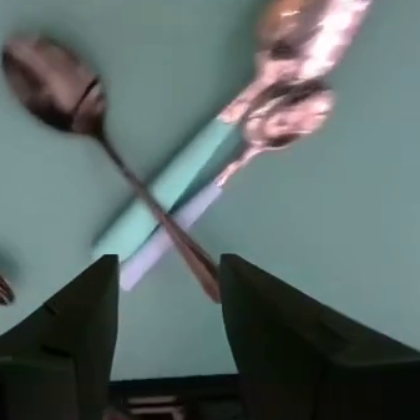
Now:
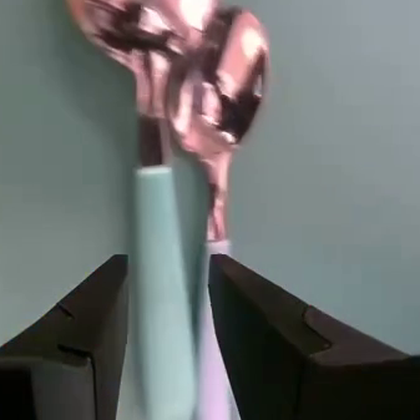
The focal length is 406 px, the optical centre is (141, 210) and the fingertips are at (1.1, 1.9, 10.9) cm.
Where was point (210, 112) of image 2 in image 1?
[270, 123]
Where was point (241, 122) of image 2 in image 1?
[280, 141]
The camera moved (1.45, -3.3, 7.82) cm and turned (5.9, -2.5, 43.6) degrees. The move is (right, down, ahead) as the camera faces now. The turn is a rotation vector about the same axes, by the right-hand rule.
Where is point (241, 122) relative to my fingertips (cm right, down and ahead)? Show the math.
Same point in image 1: (280, 141)
Lens distortion: too large to triangulate
Depth ≈ 14.3 cm
Right of the camera = (x - centre x) × depth / focal length = (241 - 141) × 14.3 / 406 = 3.5 cm
Down from the camera = (y - centre y) × depth / focal length = (122 - 210) × 14.3 / 406 = -3.1 cm
From the fingertips = (right, down, depth) - fingertips = (3.5, -3.1, 14.3) - (1.1, 1.9, 10.9) = (2.4, -5.0, 3.4) cm
If I closed now, would that point be between the fingertips? no
